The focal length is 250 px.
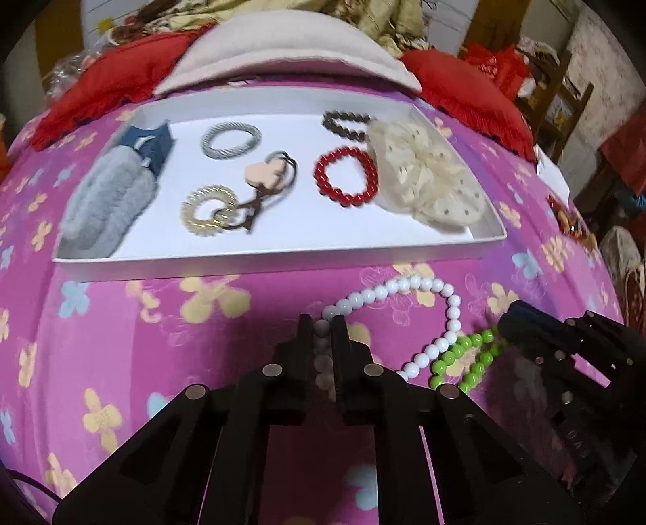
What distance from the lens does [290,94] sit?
228 mm

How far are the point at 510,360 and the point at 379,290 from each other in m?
0.13

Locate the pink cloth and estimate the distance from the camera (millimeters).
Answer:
(120, 323), 116 millimeters

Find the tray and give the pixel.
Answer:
(282, 265)

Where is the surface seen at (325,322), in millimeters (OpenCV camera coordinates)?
(3, 32, 133)

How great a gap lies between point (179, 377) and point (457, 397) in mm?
131

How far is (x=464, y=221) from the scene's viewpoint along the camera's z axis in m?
0.17

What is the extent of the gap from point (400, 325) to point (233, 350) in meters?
0.10

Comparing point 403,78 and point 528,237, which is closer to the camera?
point 528,237

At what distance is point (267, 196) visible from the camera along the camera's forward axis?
0.566 ft

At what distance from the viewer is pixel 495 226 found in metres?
0.17

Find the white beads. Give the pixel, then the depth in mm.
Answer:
(420, 288), 160 mm

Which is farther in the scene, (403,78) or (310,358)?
(403,78)

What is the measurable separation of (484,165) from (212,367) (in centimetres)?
36.9

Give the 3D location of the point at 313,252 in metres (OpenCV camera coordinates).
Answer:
(-0.003, -0.006, 0.129)

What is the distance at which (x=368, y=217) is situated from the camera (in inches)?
7.18

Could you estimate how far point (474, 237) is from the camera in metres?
0.19

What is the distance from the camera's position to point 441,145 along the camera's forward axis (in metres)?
0.22

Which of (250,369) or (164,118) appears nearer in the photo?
(250,369)

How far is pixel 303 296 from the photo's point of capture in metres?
0.15

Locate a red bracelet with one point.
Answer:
[347,176]
